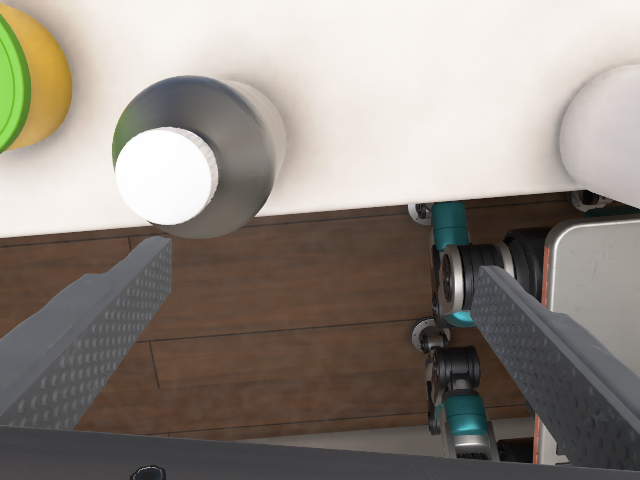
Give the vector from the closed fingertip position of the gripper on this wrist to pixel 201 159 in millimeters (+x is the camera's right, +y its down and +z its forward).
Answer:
(-53, -51, 1)

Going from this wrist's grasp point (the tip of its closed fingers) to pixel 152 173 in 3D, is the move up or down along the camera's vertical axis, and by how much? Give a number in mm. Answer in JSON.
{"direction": "up", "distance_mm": 45}

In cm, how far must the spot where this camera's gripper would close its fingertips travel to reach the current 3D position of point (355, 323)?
105.6

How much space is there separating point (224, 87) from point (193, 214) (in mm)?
78

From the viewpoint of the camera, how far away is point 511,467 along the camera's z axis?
0.075 metres

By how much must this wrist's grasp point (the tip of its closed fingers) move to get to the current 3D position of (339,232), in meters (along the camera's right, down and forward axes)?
(0.045, -0.034, 0.963)

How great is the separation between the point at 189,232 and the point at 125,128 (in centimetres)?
6.3

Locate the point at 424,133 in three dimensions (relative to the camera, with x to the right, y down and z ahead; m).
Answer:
(0.082, -0.084, 0.384)

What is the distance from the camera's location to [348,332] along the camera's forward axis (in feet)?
4.094

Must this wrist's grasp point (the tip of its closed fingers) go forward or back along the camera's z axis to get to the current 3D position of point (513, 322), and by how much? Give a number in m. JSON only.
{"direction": "back", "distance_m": 0.038}

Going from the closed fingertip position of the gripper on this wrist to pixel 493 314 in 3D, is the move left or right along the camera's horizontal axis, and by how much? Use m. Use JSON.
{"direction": "right", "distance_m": 0.064}

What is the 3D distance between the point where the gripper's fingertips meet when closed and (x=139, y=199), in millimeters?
88

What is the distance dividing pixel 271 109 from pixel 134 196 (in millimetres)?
145

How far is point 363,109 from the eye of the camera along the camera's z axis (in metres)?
0.378

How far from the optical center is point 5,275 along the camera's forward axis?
3.900ft

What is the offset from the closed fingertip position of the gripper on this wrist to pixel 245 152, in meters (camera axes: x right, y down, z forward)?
(-0.040, -0.061, 0.042)

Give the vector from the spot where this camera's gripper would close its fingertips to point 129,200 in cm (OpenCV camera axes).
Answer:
(-8.6, -3.4, 0.6)

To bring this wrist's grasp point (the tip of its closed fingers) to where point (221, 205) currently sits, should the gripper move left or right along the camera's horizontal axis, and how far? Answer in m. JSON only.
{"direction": "left", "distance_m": 0.053}

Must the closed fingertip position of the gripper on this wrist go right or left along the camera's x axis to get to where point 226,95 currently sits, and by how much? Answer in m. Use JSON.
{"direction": "left", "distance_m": 0.050}

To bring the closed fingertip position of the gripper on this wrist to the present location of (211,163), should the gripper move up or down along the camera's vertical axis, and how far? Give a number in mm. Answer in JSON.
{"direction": "up", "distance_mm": 50}
